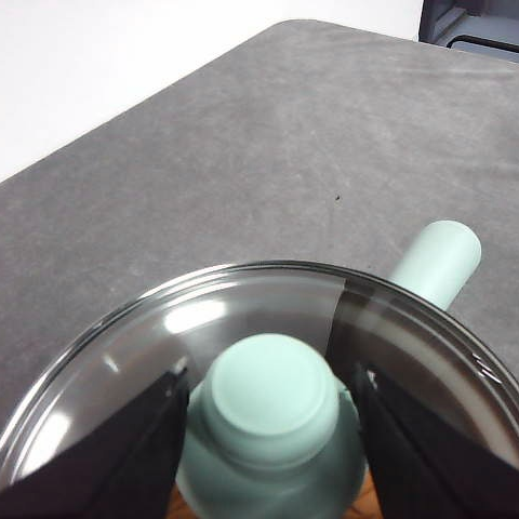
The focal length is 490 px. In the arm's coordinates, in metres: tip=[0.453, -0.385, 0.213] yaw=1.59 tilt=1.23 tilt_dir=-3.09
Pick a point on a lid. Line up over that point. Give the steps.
Lid: pixel (276, 325)
Spot straight below the gripper: (277, 378)
Gap right in the image ≈ -0.003 m
Gap up in the image ≈ 0.057 m
Image right, in the arm's axes = (cos(yaw), sin(yaw)) = (cos(1.59), sin(1.59)) = (-0.019, 1.000)
Image up, in the arm's axes = (-sin(yaw), cos(yaw)) = (-1.000, -0.019)
Move = gap right × image right + gap up × image up = -0.003 × (-0.019, 1.000) + 0.057 × (-1.000, -0.019) = (-0.057, -0.004) m
Goal = tip + move = (0.453, -0.385) + (-0.057, -0.004) = (0.396, -0.389) m
Distance to move = √((-0.057)² + (-0.004)²) = 0.057 m
Lined up to begin with (within 0.02 m)? 0.057 ≥ 0.02, so no
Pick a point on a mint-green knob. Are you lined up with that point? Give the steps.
Mint-green knob: pixel (270, 415)
Spot straight below the gripper: (277, 378)
Gap right in the image ≈ 0.000 m
Gap up in the image ≈ -0.017 m
Image right, in the arm's axes = (cos(yaw), sin(yaw)) = (cos(1.59), sin(1.59)) = (-0.019, 1.000)
Image up, in the arm's axes = (-sin(yaw), cos(yaw)) = (-1.000, -0.019)
Move = gap right × image right + gap up × image up = 0.000 × (-0.019, 1.000) + (-0.017) × (-1.000, -0.019) = (0.017, 0.000) m
Goal = tip + move = (0.453, -0.385) + (0.017, 0.000) = (0.470, -0.385) m
Distance to move = √(0.017² + 0.000²) = 0.017 m
Lined up (within 0.02 m)? 0.017 < 0.02, so yes
